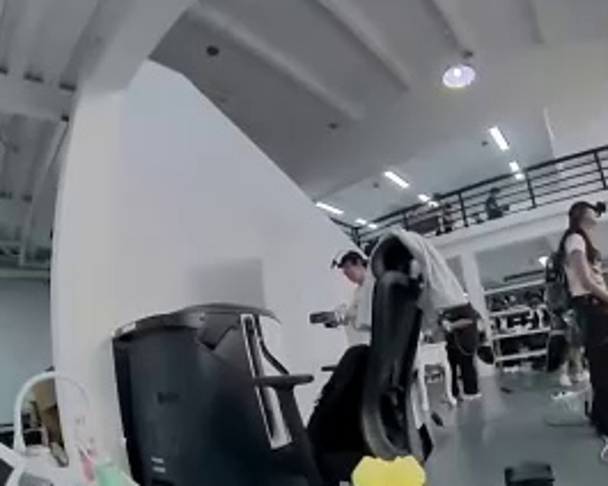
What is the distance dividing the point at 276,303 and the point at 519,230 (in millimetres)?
4383

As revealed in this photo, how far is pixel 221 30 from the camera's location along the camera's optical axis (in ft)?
15.50

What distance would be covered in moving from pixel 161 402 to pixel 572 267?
8.110 feet

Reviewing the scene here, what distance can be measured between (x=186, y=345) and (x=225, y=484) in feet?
1.90

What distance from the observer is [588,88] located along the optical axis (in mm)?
4288

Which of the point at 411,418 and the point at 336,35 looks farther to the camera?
the point at 336,35

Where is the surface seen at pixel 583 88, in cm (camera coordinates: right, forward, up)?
(423.3, 433.3, 277.3)

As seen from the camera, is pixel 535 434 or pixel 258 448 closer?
pixel 258 448

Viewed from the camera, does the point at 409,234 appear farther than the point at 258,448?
No

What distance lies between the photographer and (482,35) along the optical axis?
15.207 ft

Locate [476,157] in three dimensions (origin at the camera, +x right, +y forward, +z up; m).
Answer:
(3.041, 5.834, 1.692)

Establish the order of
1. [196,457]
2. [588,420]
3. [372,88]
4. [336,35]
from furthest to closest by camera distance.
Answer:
1. [372,88]
2. [336,35]
3. [588,420]
4. [196,457]

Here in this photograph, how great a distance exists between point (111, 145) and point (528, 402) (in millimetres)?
4083

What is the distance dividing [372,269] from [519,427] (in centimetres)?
222.1

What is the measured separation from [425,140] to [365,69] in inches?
63.15

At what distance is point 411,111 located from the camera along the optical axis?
19.364ft

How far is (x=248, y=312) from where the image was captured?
62.72 inches

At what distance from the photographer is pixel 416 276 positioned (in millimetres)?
1143

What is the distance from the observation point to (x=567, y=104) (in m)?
4.58

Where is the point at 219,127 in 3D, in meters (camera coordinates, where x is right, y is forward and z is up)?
(-0.862, 3.569, 1.166)

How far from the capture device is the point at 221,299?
2.63 meters

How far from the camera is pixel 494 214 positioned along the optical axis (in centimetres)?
549.8

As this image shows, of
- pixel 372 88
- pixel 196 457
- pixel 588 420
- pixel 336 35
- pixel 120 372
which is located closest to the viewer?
pixel 196 457
